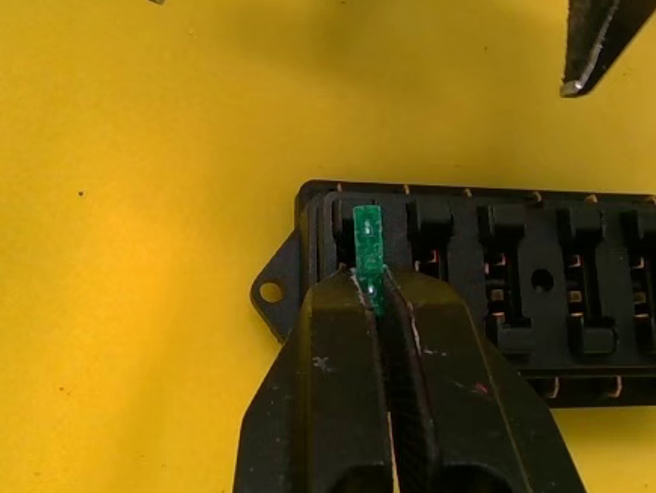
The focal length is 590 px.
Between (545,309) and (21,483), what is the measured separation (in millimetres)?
107

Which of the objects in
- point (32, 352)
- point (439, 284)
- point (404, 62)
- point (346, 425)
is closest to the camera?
point (346, 425)

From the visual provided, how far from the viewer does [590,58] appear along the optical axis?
0.097 m

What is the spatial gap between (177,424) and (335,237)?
0.049 m

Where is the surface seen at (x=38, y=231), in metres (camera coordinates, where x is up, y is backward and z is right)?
(0.003, -0.122, -0.060)

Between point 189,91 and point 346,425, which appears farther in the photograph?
point 189,91

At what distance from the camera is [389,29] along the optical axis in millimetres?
149

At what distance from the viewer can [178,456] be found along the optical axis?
11.7 cm

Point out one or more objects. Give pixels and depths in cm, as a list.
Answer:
- tiny green plastic fuse [364, 238]: 9.9 cm

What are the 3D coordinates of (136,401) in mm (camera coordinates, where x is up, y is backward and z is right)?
(-31, -118, -38)

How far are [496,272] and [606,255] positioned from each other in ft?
0.077

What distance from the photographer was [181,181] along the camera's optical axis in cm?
13.0

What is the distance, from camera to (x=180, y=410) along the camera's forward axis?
11.9 centimetres

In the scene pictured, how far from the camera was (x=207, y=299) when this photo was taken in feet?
0.411

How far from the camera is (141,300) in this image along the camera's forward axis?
4.83 inches

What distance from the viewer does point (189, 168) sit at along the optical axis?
13.1 centimetres

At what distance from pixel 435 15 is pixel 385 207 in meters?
0.064

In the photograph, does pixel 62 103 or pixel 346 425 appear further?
pixel 62 103
